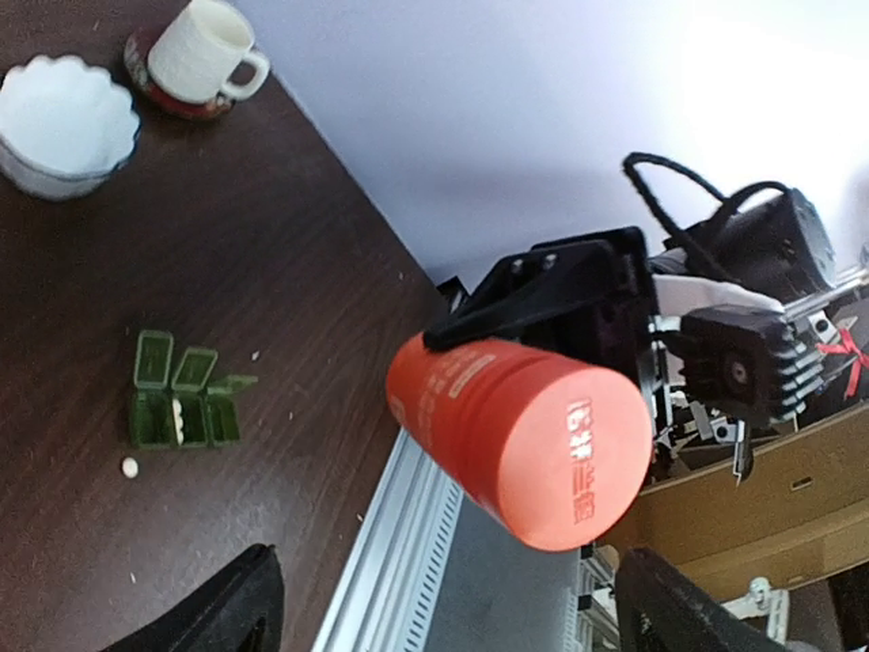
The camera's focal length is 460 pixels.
Sideways, where's the orange-red bottle at [541, 433] compared to the fingertips?
Answer:
Right by 0.022 metres.
Is the small round white pill at [131, 467] right of the gripper or left of it?
Answer:
Left.
How much more forward travel do the fingers need to be level with the orange-red bottle at [541, 433]?
Answer:
About 0.028 metres.
find the forward offset of the small round white pill at [131, 467] from the fingertips along the gripper's pointing direction
Answer:
About 0.132 metres.
